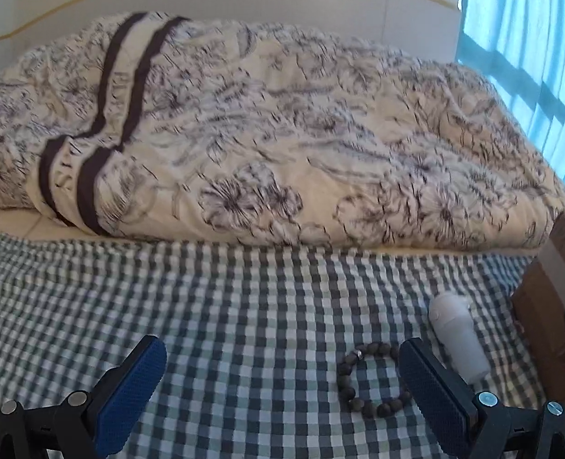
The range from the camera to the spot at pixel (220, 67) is 51.3 cm.
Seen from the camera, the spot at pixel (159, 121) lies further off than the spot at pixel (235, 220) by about 14.6 cm.
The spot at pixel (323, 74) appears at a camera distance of 51.5 cm.
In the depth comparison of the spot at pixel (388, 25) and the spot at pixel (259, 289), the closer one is the spot at pixel (259, 289).
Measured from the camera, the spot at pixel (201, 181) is 32.8 cm away.
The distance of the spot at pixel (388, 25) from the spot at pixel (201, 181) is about 102.3 cm.
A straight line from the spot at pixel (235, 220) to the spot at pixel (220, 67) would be 39.1 cm long.
